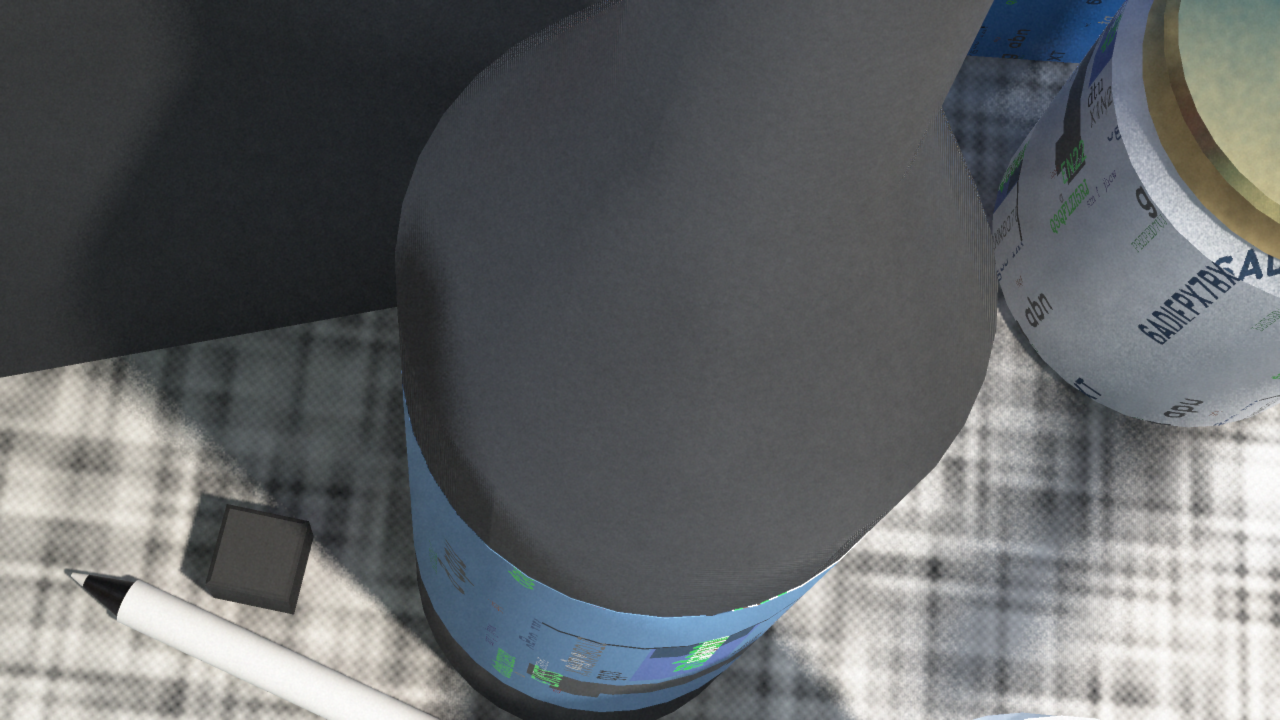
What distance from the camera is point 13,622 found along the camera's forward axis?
1.285 ft

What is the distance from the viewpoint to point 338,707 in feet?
1.260

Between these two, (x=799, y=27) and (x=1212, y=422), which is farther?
(x=1212, y=422)

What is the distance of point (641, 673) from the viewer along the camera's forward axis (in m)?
0.308

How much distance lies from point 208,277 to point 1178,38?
0.195m

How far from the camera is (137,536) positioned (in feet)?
1.311

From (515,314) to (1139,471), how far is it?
26.0 centimetres

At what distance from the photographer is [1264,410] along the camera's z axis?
16.83 inches

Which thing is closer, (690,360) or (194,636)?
(690,360)

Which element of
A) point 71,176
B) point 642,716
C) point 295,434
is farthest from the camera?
point 295,434

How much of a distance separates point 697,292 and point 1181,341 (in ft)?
0.726

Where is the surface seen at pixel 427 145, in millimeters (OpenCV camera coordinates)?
(-27, -27, 231)

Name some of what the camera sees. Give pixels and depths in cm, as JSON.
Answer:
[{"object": "block", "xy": [260, 559], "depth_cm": 38.3}]

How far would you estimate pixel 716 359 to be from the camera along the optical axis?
19.2 centimetres

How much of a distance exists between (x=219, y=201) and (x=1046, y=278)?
178 millimetres

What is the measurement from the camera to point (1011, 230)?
16.52 inches

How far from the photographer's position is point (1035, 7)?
430mm

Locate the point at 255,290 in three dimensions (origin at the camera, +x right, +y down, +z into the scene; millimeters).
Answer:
(-81, -15, 391)
